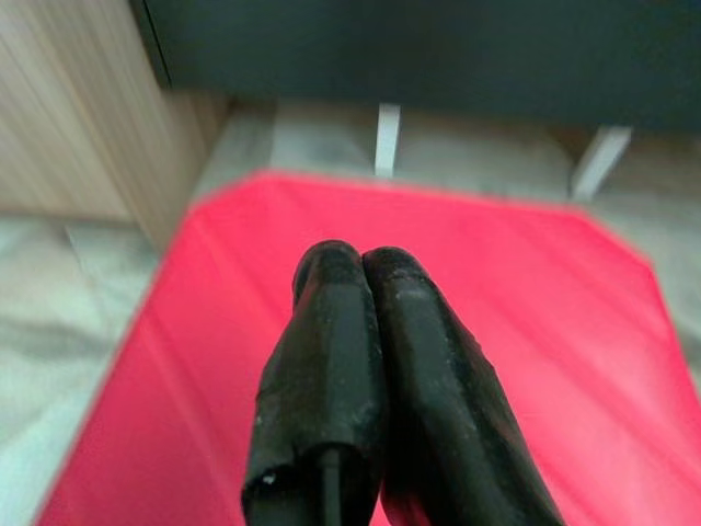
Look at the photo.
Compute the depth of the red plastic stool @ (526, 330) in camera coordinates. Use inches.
About 8.2 inches.
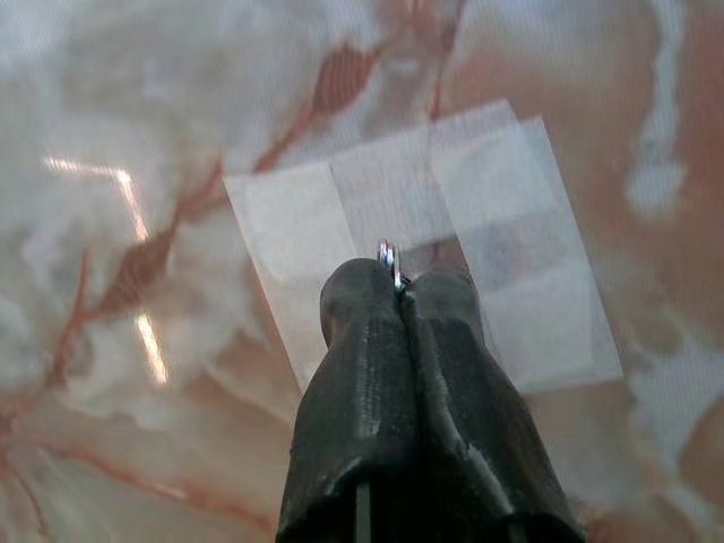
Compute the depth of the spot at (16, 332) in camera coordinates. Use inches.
About 6.7 inches.
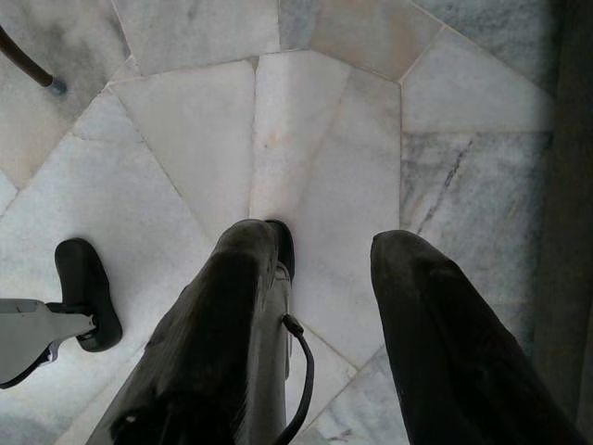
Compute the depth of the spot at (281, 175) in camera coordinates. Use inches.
About 25.0 inches.
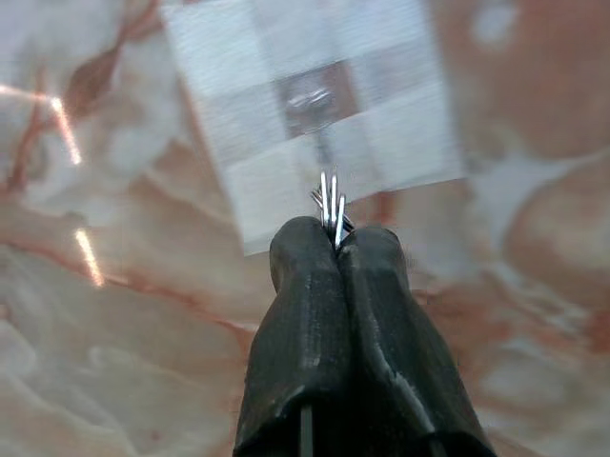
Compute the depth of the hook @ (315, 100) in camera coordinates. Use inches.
About 6.3 inches.
